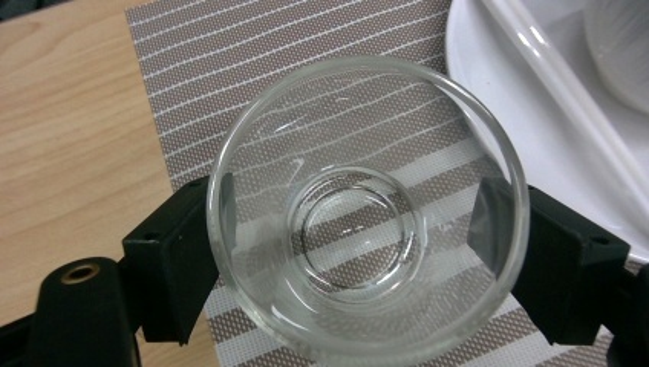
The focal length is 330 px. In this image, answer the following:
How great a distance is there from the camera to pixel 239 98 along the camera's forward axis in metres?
0.18

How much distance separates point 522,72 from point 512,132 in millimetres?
32

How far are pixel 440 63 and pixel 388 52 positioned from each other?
2.8 cm

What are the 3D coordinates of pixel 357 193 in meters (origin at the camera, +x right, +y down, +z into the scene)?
(0.015, 0.004, 0.155)

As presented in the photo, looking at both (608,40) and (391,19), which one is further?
(391,19)

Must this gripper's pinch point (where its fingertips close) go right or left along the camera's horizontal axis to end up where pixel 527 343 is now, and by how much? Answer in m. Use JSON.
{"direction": "right", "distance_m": 0.077}

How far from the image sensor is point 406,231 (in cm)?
14.7

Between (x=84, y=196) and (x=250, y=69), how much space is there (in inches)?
4.25

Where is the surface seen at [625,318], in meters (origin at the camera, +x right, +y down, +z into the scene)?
(0.058, 0.026, 0.063)

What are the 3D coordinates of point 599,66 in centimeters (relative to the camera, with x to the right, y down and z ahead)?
(12.2, -5.2, 14.6)

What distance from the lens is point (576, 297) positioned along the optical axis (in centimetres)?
6.8

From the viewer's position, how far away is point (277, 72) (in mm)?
180

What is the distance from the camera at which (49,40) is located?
7.70 inches

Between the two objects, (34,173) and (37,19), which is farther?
(37,19)

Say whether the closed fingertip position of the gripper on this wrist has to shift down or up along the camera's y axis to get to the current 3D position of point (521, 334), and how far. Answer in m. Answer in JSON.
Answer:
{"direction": "down", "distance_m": 0.057}

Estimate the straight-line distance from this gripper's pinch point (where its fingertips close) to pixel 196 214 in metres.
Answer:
0.05

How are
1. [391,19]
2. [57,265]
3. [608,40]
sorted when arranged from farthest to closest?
[391,19], [57,265], [608,40]

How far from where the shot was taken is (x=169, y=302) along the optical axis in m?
0.07

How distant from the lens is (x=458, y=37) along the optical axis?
0.538ft

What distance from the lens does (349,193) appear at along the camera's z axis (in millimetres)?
156

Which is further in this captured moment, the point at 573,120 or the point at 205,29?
the point at 205,29

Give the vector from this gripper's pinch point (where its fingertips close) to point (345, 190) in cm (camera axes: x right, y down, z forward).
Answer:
(0.0, -0.4, 4.3)

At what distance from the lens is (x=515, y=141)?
15.4cm

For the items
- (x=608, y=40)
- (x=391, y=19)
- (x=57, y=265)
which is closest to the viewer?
(x=608, y=40)

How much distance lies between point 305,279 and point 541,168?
0.12m

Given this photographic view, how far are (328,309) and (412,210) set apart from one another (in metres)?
0.06

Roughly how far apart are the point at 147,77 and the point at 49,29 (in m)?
0.07
